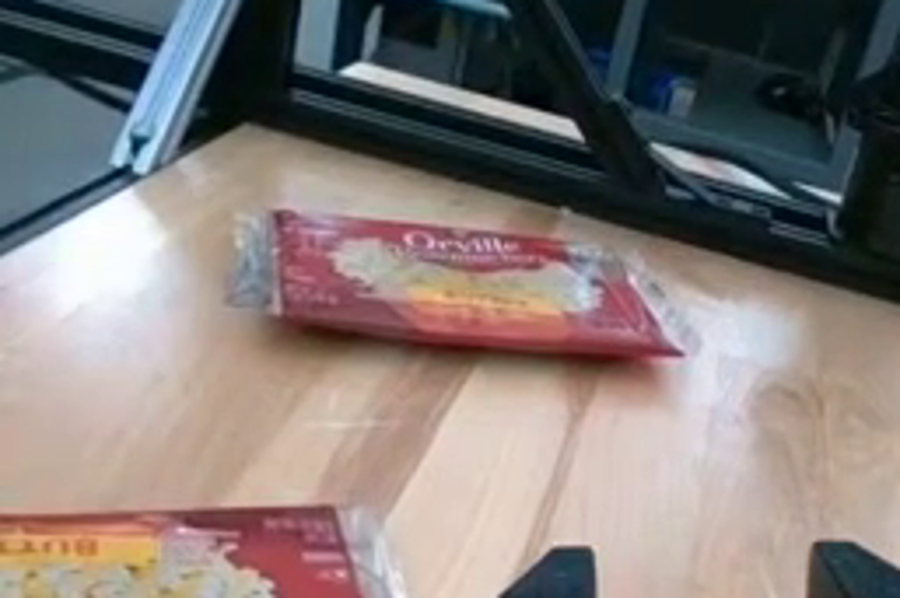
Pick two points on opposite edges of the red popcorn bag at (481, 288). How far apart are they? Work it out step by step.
Physical size ≈ 17.8 cm
Edges: (241, 265), (673, 308)
Size in the image = sqrt((673 - 241)^2 + (308 - 265)^2) = 434 px
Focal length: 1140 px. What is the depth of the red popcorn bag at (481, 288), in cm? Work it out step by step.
Distance = focal length * physical size / size in the image = 1140 * 17.8 / 434 = 46.8 cm
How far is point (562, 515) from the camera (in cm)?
35.6
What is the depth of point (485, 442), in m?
0.39
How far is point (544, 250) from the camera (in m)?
0.50
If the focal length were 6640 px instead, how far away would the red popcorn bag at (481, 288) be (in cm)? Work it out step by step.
Distance = focal length * physical size / size in the image = 6640 * 17.8 / 434 = 272.3 cm
